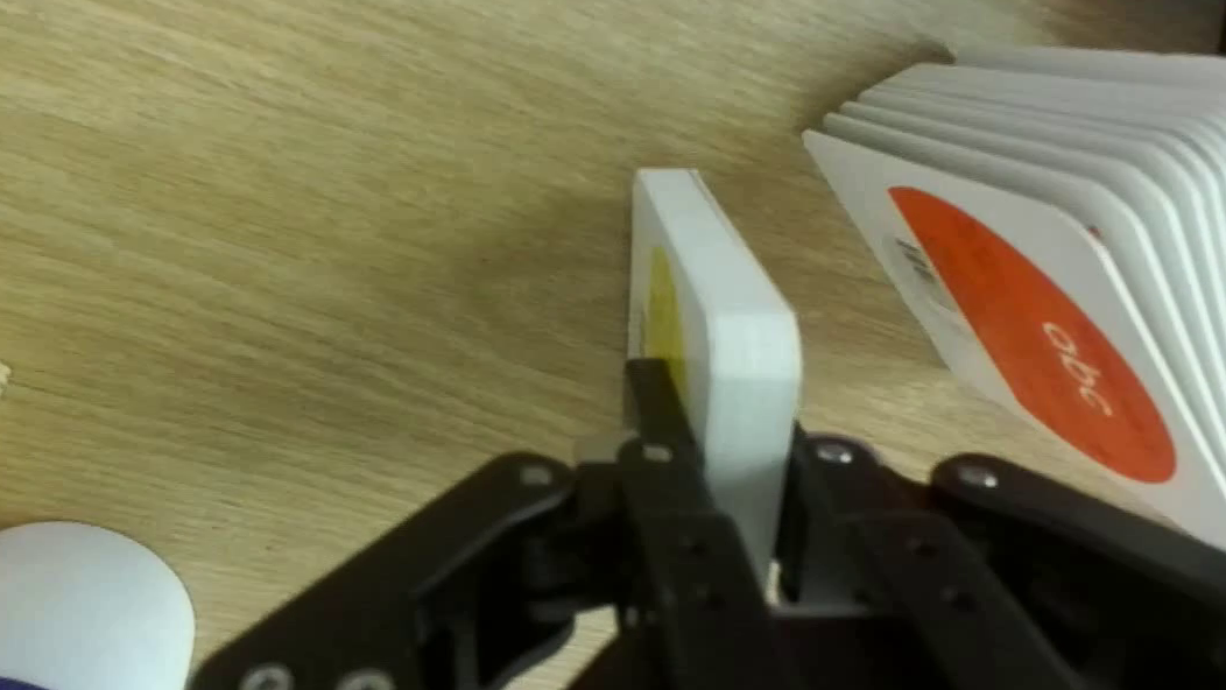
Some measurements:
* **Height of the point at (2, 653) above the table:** 52 mm
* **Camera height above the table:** 211 mm
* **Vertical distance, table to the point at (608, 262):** 0 mm
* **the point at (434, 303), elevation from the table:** 0 mm
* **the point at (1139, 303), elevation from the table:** 101 mm
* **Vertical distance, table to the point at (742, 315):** 94 mm
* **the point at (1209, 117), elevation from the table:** 96 mm
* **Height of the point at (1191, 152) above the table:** 97 mm
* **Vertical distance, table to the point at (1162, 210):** 101 mm
